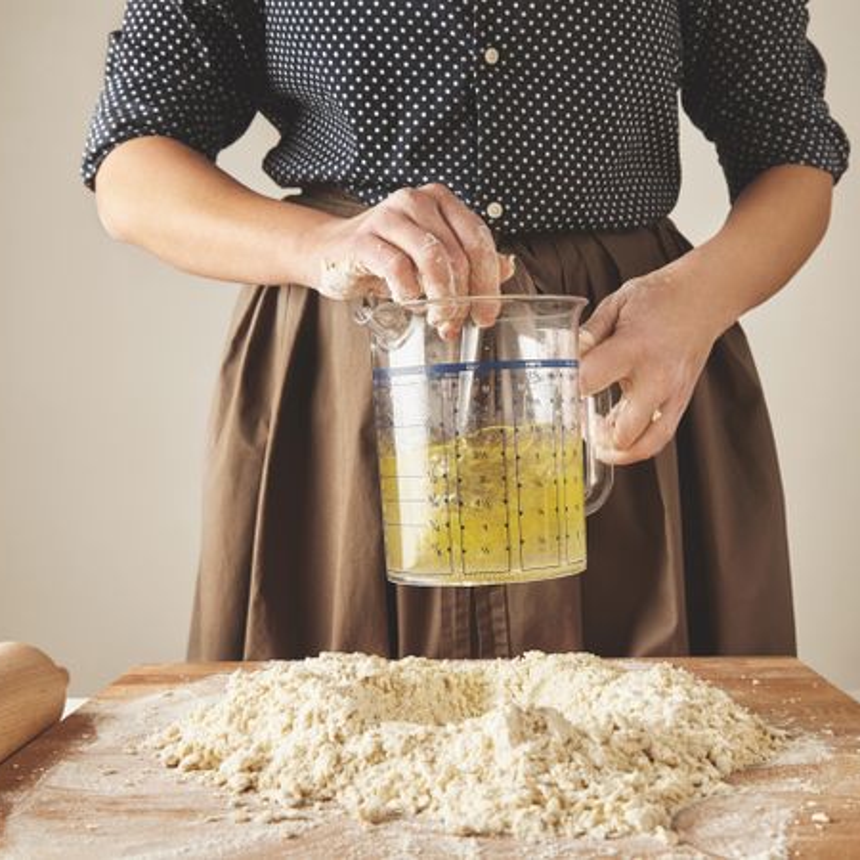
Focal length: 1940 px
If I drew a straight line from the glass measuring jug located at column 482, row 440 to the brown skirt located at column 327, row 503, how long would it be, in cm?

41 cm

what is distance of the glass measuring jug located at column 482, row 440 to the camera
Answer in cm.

104 cm

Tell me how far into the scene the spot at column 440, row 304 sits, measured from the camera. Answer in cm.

101 cm

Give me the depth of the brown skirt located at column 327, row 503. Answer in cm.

143 cm

